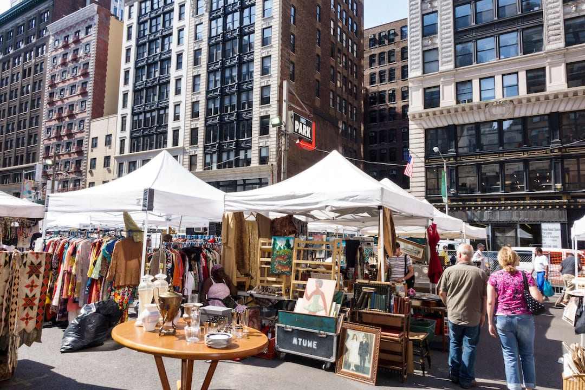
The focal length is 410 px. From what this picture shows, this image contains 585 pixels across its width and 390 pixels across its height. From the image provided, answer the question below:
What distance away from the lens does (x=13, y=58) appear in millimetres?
69500

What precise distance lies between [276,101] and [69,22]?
40.0 m

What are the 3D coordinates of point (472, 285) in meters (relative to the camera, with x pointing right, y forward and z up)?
(2.80, 6.33, -1.41)

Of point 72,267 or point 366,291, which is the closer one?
point 366,291

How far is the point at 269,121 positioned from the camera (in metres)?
40.1

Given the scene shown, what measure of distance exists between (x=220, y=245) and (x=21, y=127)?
6891 centimetres

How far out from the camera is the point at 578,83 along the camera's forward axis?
2919 cm

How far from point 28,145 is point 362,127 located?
51.2m

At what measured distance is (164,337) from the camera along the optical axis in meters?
4.63

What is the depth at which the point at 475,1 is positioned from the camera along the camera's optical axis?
1313 inches

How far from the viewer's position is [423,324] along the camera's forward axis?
8484mm

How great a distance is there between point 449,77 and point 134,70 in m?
37.7

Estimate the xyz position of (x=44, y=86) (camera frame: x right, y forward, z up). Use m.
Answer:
(-37.84, 62.09, 16.50)

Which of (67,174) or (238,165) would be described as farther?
(67,174)

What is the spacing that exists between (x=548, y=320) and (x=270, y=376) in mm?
10331

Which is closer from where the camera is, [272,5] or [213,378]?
[213,378]

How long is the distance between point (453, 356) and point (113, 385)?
207 inches

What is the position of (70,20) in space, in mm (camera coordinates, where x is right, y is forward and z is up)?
(-32134, 58906, 25307)

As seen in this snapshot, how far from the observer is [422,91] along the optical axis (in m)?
35.0

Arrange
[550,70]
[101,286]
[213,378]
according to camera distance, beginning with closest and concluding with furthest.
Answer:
1. [213,378]
2. [101,286]
3. [550,70]

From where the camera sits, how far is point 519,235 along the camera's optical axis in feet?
99.2

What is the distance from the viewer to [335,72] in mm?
51969

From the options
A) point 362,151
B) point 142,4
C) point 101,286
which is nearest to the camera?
point 101,286
